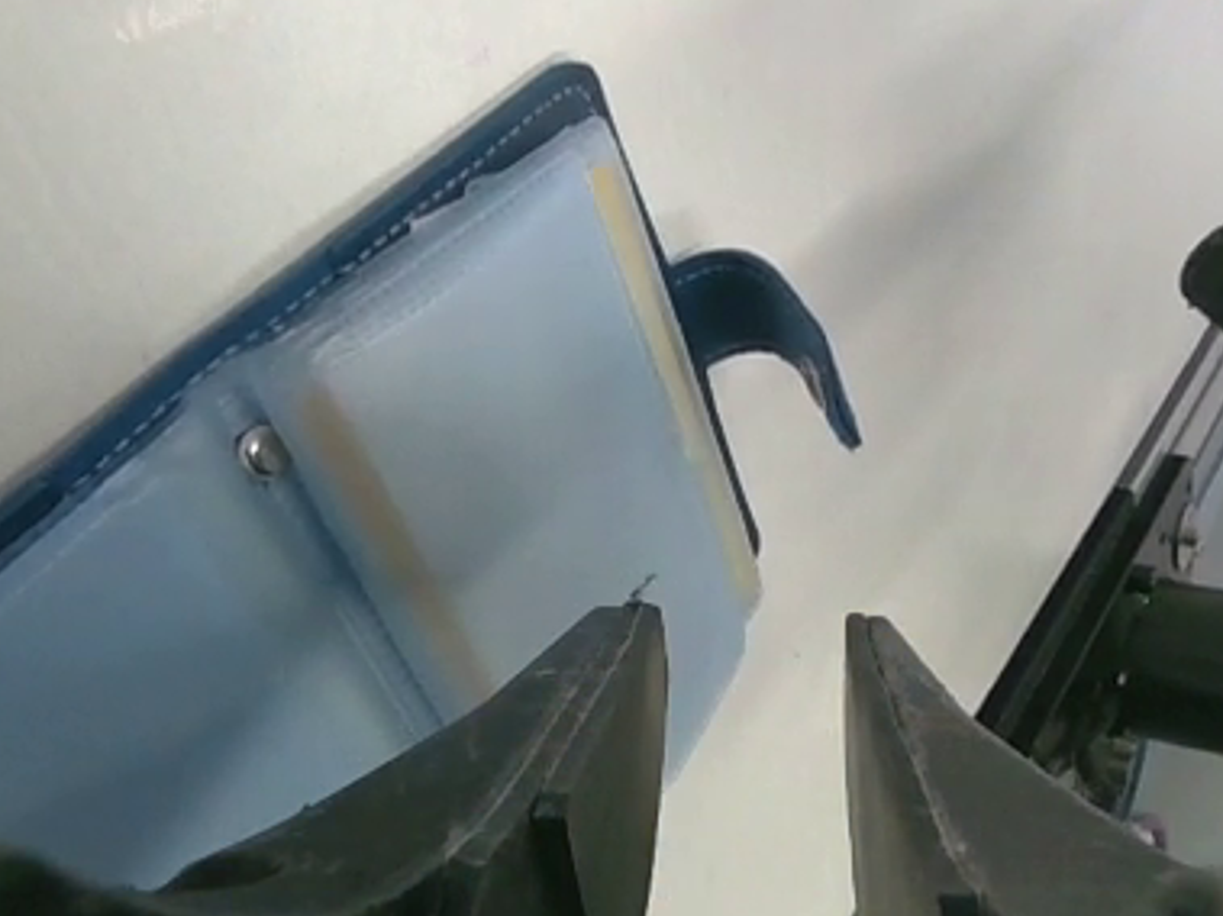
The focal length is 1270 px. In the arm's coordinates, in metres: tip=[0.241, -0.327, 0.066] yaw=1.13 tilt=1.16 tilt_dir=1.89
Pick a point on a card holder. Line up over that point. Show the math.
Card holder: at (446, 443)
Going straight down, the gripper lands at: (485, 574)
Error right in the picture ≈ -0.007 m
Error up in the picture ≈ 0.019 m
Picture right, in the arm's axes = (cos(yaw), sin(yaw)) = (cos(1.13), sin(1.13)) = (0.427, 0.904)
Picture up, in the arm's axes = (-sin(yaw), cos(yaw)) = (-0.904, 0.427)
Move = error right × picture right + error up × picture up = -0.007 × (0.427, 0.904) + 0.019 × (-0.904, 0.427) = (-0.020, 0.002) m
Goal = tip + move = (0.241, -0.327) + (-0.020, 0.002) = (0.221, -0.325) m
Distance to move = √((-0.020)² + 0.002²) = 0.02010 m
Lined up to begin with (within 0.02 m)? 0.02010 ≥ 0.02, so no
